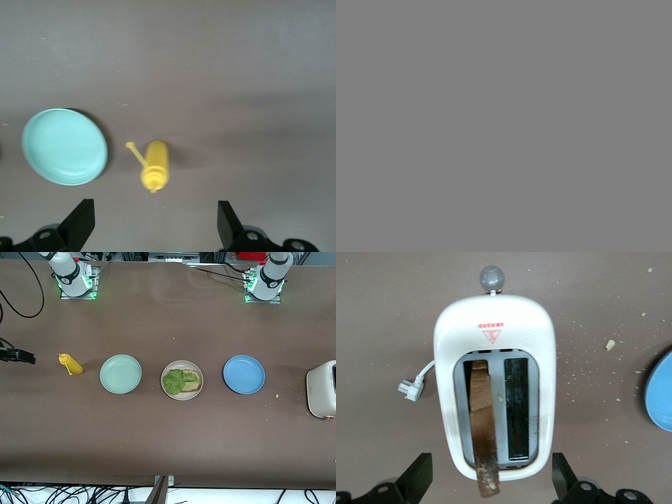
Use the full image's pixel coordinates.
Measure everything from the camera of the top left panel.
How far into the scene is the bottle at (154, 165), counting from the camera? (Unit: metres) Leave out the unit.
0.390

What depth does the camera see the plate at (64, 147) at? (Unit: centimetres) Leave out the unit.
52.6

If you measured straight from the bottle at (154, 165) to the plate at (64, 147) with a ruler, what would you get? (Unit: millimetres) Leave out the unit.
272

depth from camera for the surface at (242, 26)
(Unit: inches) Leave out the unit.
17.1

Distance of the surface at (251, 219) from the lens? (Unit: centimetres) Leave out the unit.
57.2

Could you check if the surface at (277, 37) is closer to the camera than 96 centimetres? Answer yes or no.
yes

